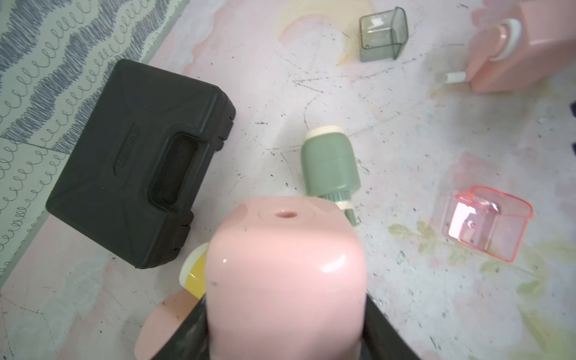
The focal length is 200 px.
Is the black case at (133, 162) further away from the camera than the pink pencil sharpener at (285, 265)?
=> yes
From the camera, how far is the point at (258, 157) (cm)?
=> 29.9 cm
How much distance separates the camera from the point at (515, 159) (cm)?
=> 23.9 cm
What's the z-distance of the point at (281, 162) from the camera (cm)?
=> 29.1 cm
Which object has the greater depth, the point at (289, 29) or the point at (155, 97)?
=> the point at (289, 29)
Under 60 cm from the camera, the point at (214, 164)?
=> yes
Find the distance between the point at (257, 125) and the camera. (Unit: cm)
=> 30.9 cm
